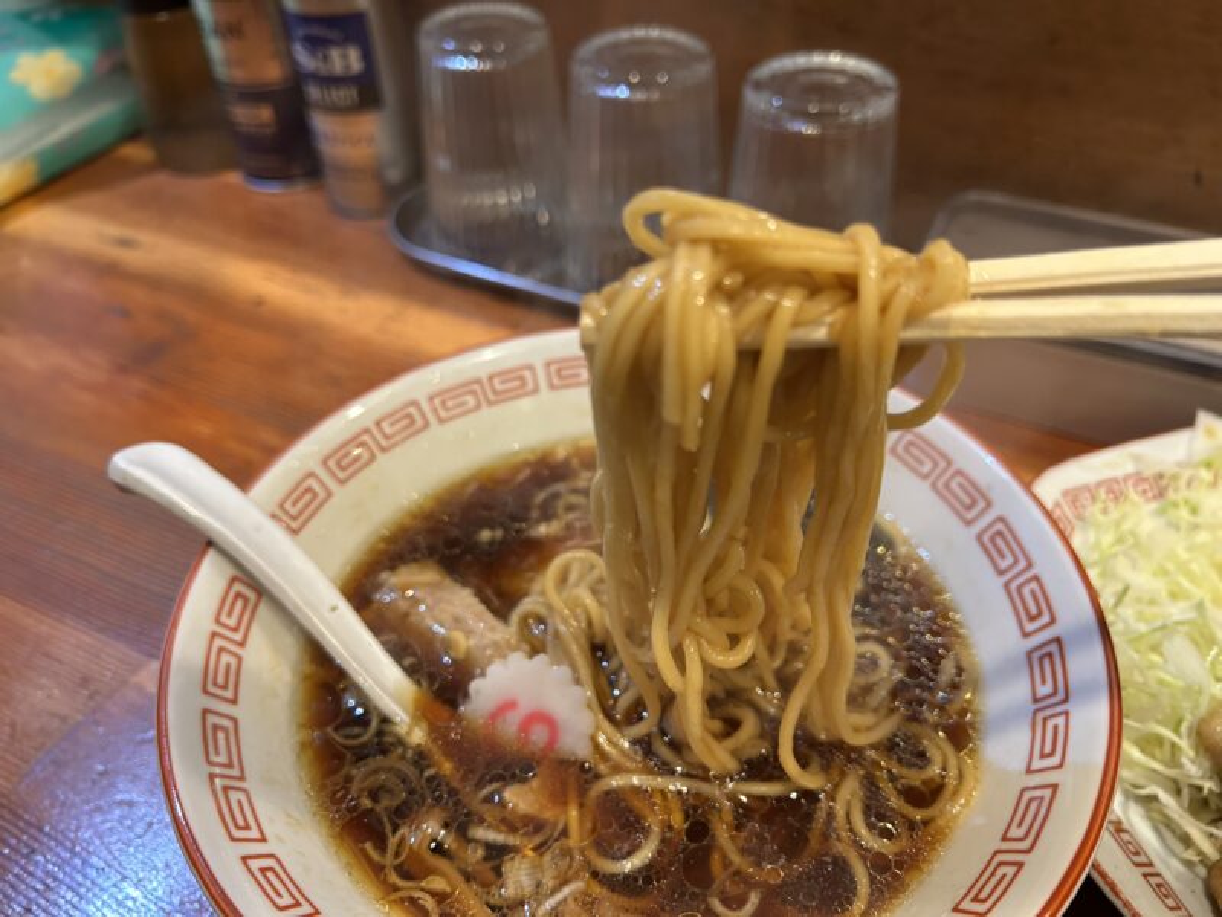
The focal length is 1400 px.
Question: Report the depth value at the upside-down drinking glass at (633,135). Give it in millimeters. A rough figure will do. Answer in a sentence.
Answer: It's 468 mm away.

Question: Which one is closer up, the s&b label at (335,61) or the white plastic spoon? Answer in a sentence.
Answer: That's the white plastic spoon.

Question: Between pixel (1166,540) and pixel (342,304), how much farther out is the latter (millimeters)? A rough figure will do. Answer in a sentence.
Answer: Pixel (342,304) is farther by 102 mm.

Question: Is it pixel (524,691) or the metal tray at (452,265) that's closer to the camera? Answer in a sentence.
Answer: Pixel (524,691) is the nearer one.

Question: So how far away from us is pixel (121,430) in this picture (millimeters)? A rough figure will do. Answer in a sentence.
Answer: It's about 450 mm away.

